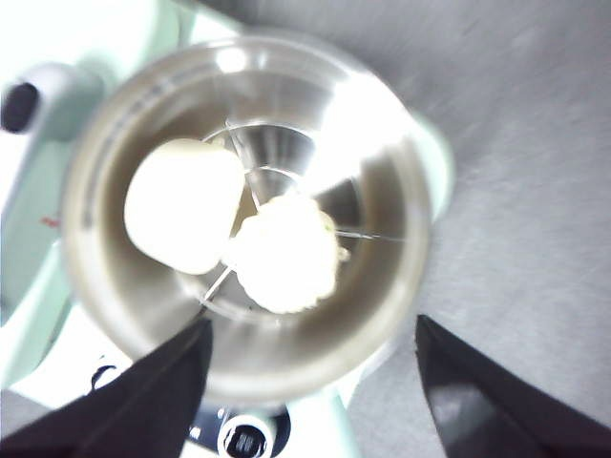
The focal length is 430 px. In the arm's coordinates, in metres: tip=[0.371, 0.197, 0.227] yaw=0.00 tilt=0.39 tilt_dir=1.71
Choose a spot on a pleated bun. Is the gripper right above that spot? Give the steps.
Pleated bun: at (284, 251)
Spot straight below the gripper: (323, 293)
Offset right in the image ≈ -0.018 m
Offset up in the image ≈ 0.019 m
Image right, in the arm's axes = (cos(yaw), sin(yaw)) = (cos(0.00), sin(0.00)) = (1.000, 0.000)
Image up, in the arm's axes = (-sin(yaw), cos(yaw)) = (0.000, 1.000)
Move = offset right × image right + offset up × image up = -0.018 × (1.000, 0.000) + 0.019 × (0.000, 1.000) = (-0.018, 0.019) m
New position = tip + move = (0.371, 0.197) + (-0.018, 0.019) = (0.353, 0.216) m
Distance to move = √((-0.018)² + 0.019²) = 0.026 m
Lined up (within 0.02 m)? 0.026 ≥ 0.02, so no
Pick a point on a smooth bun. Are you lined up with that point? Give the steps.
Smooth bun: at (182, 204)
Spot straight below the gripper: (323, 293)
Offset right in the image ≈ -0.061 m
Offset up in the image ≈ 0.040 m
Image right, in the arm's axes = (cos(yaw), sin(yaw)) = (cos(0.00), sin(0.00)) = (1.000, 0.000)
Image up, in the arm's axes = (-sin(yaw), cos(yaw)) = (0.000, 1.000)
Move = offset right × image right + offset up × image up = -0.061 × (1.000, 0.000) + 0.040 × (0.000, 1.000) = (-0.061, 0.040) m
New position = tip + move = (0.371, 0.197) + (-0.061, 0.040) = (0.310, 0.237) m
Distance to move = √((-0.061)² + 0.040²) = 0.073 m
Lined up (within 0.02 m)? 0.073 ≥ 0.02, so no
